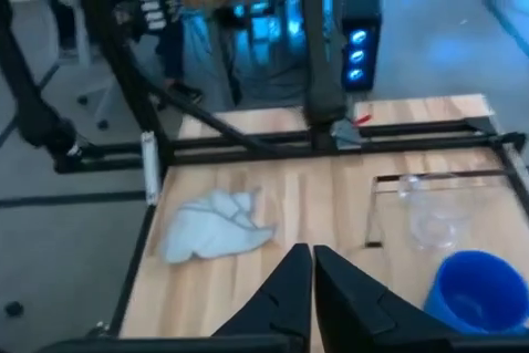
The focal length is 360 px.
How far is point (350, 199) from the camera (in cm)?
73.4
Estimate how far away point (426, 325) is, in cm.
6.3
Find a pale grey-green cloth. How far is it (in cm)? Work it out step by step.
Pixel: (215, 222)
Edges: (211, 191), (220, 256)
Span in the image = √((220 − 211)² + (256 − 191)²) = 66 px
Actual span ≈ 13.3 cm
Distance = focal length × actual span ÷ span in the image = 360 × 13.3 ÷ 66 = 72.5 cm
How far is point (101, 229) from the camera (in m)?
1.821
